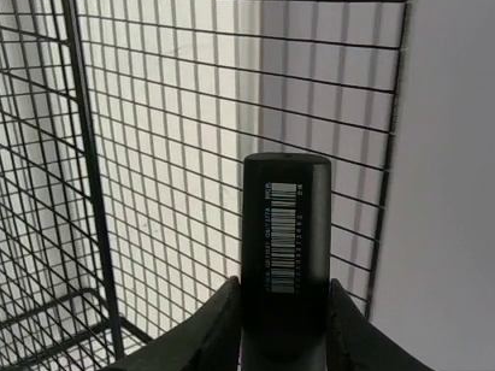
**from the fingertips, is the pink-capped highlighter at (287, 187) under 6 cm away
(Y/N)**
Y

